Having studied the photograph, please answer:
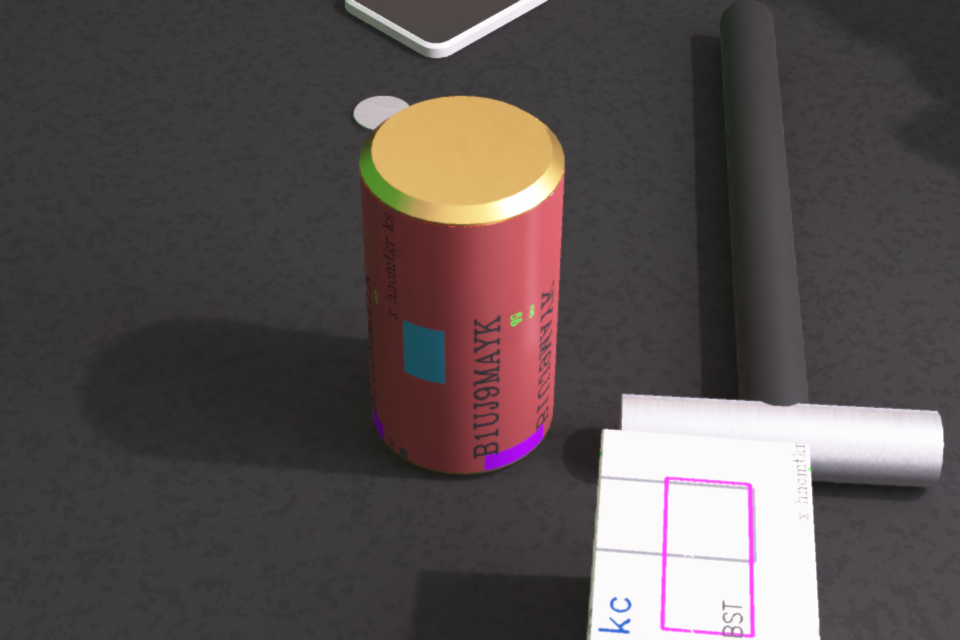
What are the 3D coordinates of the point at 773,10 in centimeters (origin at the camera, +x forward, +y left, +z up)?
(84.5, -14.1, 14.9)

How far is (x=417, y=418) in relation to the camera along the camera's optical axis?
60.3cm

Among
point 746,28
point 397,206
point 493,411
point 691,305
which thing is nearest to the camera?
point 397,206

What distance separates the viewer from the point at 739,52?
776 mm

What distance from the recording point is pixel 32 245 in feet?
2.341

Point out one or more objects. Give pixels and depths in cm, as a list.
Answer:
- hammer (777, 304): 65.1 cm
- can (462, 281): 55.5 cm

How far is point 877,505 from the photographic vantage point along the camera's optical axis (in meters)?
0.612

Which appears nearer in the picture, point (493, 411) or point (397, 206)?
point (397, 206)

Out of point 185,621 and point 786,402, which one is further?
point 786,402

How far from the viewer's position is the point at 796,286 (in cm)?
66.8

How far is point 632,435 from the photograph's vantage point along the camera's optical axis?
53.7cm

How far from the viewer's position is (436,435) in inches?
23.81

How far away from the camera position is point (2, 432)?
636mm

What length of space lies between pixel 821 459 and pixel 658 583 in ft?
0.430

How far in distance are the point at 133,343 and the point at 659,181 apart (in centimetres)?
23.2

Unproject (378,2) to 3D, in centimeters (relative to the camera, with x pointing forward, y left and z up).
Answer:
(83.3, 4.8, 15.1)

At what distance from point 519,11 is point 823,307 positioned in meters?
0.235

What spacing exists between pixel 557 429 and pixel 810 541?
151mm
